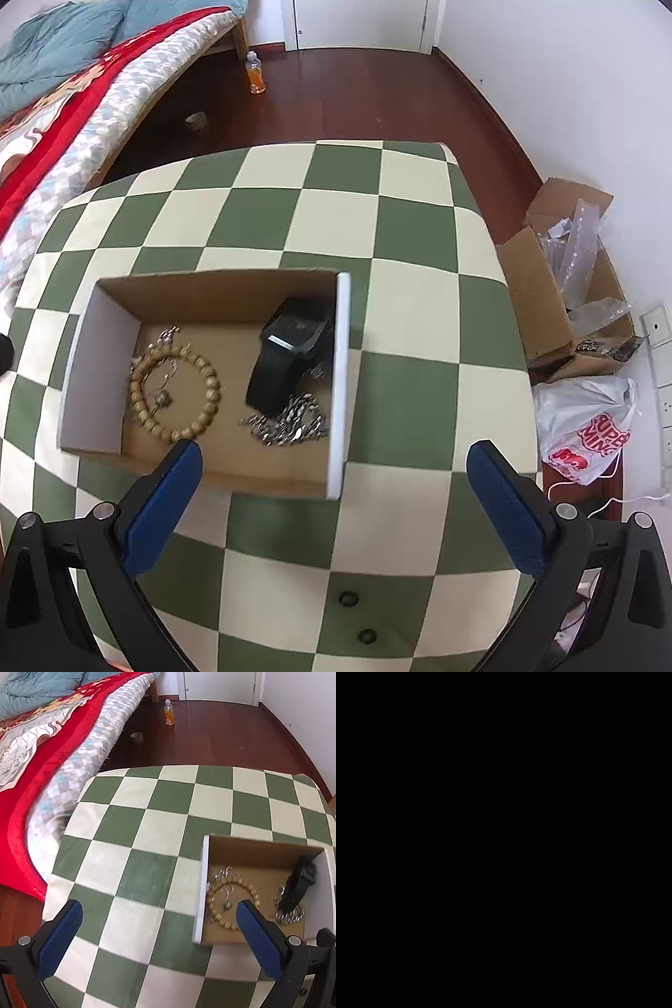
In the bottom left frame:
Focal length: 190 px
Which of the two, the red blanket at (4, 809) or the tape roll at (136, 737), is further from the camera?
the tape roll

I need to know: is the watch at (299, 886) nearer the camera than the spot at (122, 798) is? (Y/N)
Y

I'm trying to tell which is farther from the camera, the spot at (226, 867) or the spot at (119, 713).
the spot at (119, 713)

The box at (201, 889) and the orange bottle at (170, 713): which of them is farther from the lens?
the orange bottle

